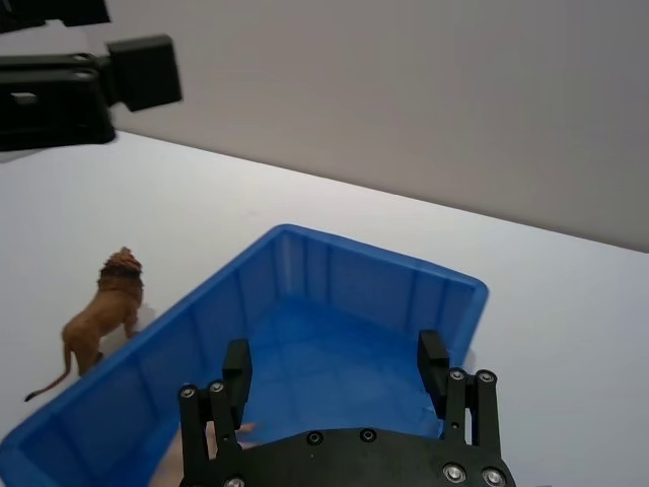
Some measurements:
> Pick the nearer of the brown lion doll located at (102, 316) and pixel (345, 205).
the brown lion doll located at (102, 316)
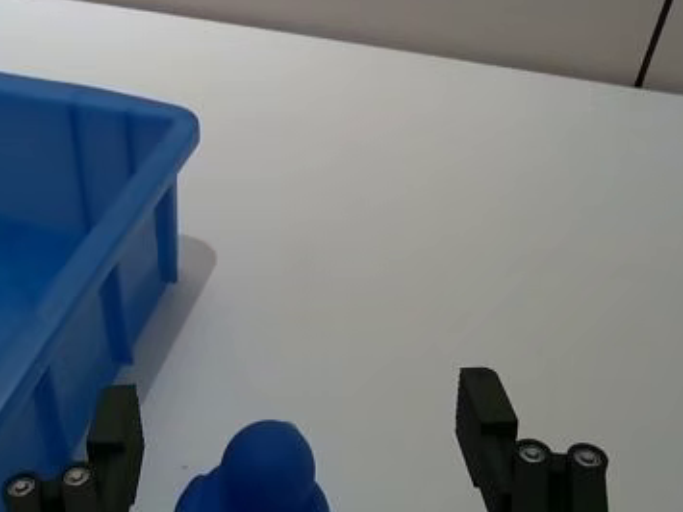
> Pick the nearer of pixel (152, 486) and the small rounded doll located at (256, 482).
the small rounded doll located at (256, 482)
